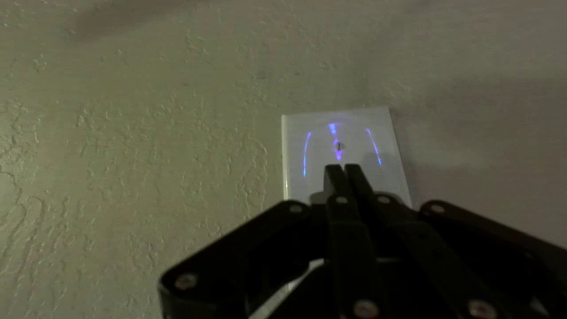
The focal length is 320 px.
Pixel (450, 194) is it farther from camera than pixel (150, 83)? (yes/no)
no
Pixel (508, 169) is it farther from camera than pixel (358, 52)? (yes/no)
no
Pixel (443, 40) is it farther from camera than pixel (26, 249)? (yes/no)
yes
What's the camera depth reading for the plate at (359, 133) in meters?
Roughly 0.236 m from the viewpoint.
